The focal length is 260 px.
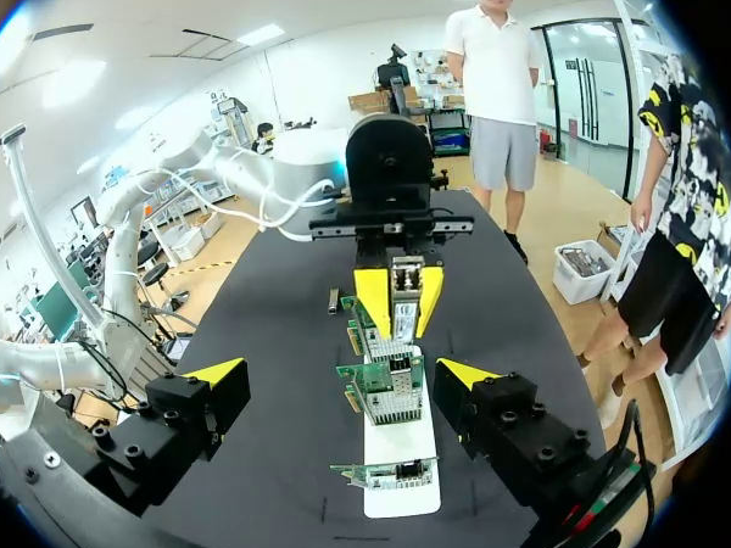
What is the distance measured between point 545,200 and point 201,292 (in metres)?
3.30

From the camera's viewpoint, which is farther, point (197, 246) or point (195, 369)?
point (197, 246)

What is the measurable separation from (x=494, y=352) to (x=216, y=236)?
3.34 metres

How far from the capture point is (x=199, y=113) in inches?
113.24

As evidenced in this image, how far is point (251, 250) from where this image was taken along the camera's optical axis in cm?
68.4

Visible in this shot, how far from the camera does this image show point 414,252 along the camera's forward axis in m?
0.17

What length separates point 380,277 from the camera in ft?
0.50

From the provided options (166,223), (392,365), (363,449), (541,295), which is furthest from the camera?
(166,223)

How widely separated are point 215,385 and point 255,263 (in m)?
0.60

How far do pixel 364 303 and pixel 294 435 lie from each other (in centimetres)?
24.2

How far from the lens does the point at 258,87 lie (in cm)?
270.2

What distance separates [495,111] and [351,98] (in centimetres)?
236.7

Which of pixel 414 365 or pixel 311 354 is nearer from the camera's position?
pixel 414 365

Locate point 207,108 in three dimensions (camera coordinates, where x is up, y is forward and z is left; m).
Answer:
(2.617, 2.849, 2.432)

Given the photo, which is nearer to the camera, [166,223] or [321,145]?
[321,145]

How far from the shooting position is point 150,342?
21.86 inches

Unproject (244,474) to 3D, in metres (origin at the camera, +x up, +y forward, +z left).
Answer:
(-0.257, 0.225, 0.149)

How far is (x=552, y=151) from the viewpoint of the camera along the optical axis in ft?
9.30

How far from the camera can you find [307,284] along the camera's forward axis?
20.09 inches

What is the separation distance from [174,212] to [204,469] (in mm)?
4558

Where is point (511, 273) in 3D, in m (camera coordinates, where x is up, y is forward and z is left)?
(0.001, 0.414, -0.265)

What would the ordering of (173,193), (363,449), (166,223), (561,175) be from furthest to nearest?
(166,223)
(173,193)
(561,175)
(363,449)

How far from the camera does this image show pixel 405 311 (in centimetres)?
12.8
